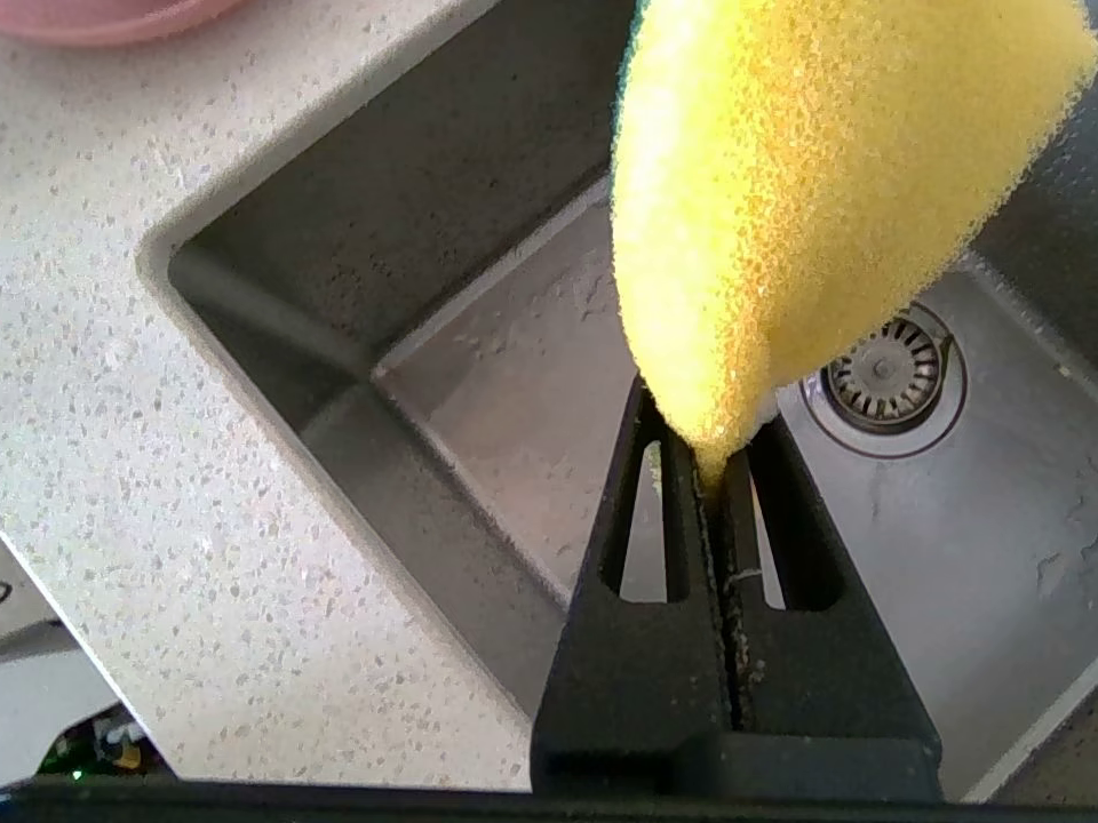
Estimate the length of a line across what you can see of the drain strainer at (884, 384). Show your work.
Physical size ~ 8.8 cm
Edges: (842, 415), (937, 345)
Apparent size = sqrt((937 - 842)**2 + (415 - 345)**2) = 118 px
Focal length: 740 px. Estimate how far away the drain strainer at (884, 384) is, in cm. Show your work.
Depth = focal length * physical size / apparent size = 740 * 8.8 / 118 = 55.2 cm
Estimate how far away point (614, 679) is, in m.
0.074
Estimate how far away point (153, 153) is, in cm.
31.2
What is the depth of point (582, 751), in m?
0.068
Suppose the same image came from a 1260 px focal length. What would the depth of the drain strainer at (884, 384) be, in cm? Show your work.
Depth = focal length * physical size / apparent size = 1260 * 8.8 / 118 = 94.0 cm
